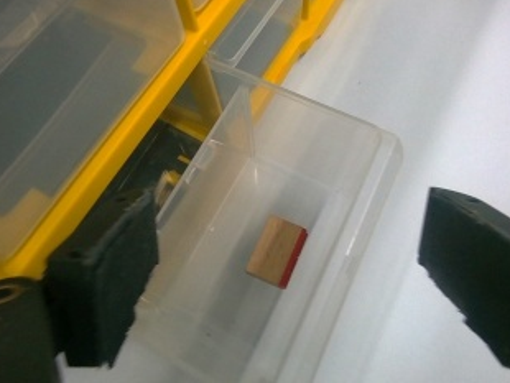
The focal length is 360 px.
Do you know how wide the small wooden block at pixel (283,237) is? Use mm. 24 millimeters
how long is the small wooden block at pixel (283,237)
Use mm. 35 millimeters
